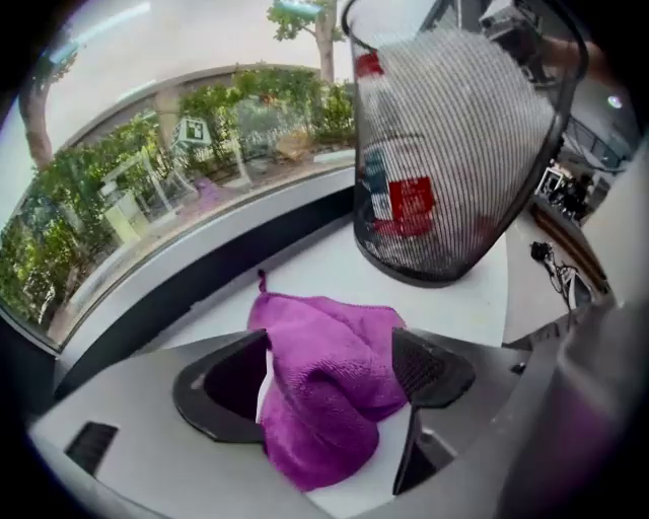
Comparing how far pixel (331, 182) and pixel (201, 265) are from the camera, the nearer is pixel (201, 265).
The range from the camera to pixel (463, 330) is 115 millimetres.
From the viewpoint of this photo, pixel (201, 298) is 151 millimetres away.
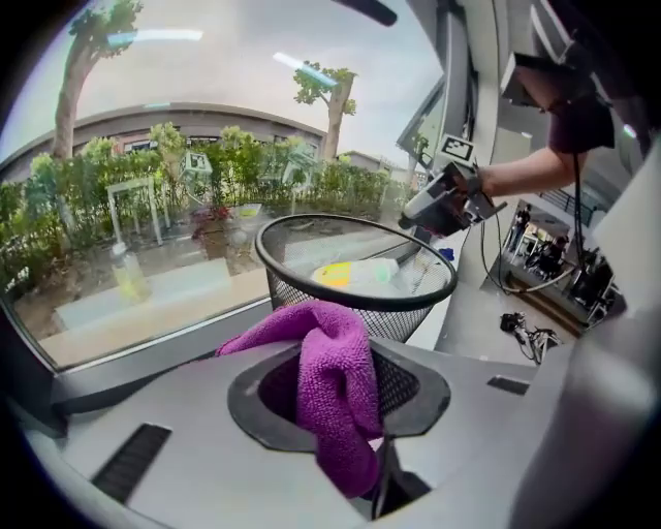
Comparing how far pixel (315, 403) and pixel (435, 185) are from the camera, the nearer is pixel (315, 403).
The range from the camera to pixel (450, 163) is 182 millimetres.
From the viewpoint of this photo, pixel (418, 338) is 375 millimetres away.
